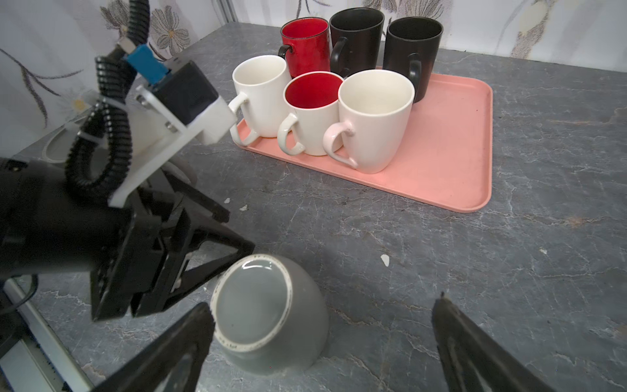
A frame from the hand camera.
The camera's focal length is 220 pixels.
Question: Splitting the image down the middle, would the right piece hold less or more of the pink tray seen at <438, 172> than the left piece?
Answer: more

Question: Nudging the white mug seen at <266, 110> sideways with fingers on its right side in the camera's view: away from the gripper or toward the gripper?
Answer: away from the gripper

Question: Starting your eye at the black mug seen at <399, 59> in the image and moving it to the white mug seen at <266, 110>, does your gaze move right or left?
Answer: left

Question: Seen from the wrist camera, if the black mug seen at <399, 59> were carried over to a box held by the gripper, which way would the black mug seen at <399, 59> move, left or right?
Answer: left

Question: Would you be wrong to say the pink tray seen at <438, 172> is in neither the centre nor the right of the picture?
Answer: yes

